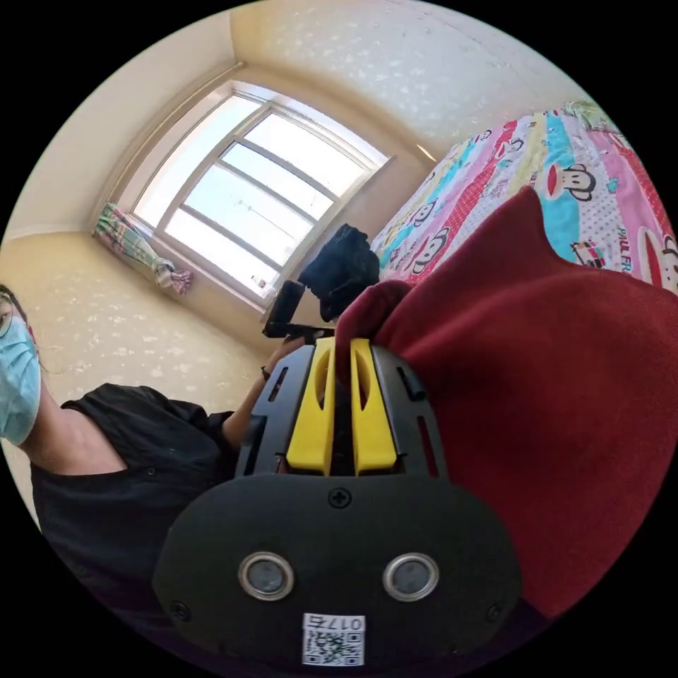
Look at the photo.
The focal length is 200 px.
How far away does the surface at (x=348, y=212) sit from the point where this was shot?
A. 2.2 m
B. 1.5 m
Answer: B
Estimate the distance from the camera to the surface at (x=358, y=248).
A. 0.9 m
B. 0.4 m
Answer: A
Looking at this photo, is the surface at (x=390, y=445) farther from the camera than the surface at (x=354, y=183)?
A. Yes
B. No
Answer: B
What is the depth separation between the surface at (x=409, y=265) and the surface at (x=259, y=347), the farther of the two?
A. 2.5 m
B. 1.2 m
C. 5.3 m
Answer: B
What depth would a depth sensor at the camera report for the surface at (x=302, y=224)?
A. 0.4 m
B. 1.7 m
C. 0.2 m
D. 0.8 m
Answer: B
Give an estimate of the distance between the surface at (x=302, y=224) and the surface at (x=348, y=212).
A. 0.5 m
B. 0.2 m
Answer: A
